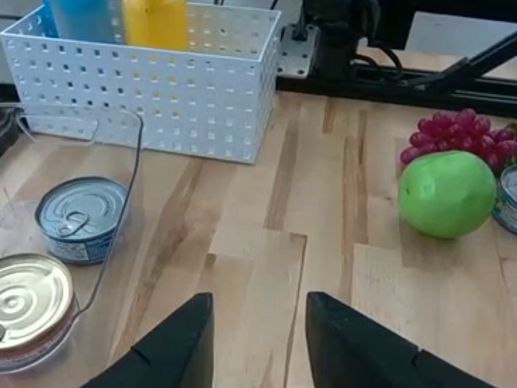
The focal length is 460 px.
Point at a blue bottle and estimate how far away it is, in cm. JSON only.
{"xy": [80, 4], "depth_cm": 50.2}
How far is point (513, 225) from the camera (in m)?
0.435
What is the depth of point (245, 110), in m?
0.470
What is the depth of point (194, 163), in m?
0.519
